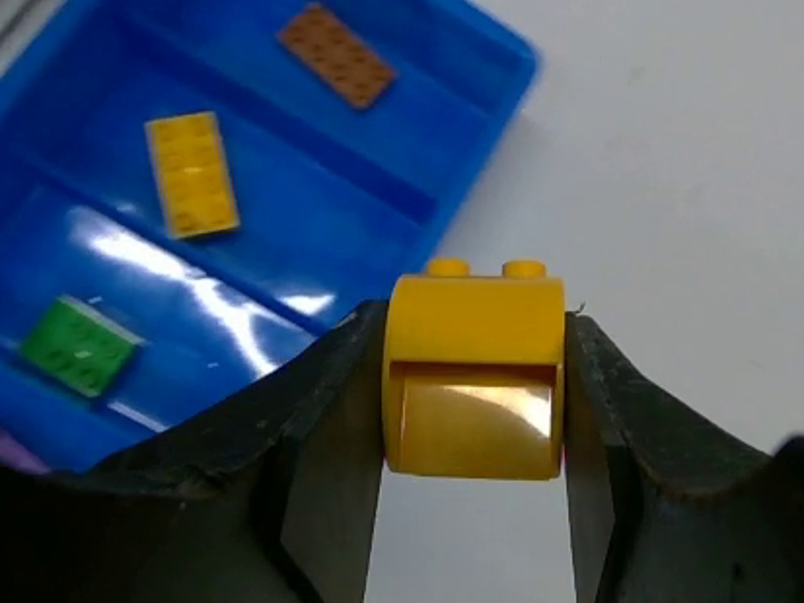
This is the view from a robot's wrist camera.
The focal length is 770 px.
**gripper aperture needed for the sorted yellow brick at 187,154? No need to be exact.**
Approx. 3 cm.

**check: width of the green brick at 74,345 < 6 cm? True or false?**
True.

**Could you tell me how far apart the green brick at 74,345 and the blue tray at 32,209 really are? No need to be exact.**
Approx. 8 cm.

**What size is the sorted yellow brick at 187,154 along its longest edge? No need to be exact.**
Approx. 6 cm.

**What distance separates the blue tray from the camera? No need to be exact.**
Approx. 38 cm.

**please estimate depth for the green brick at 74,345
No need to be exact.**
Approx. 36 cm.

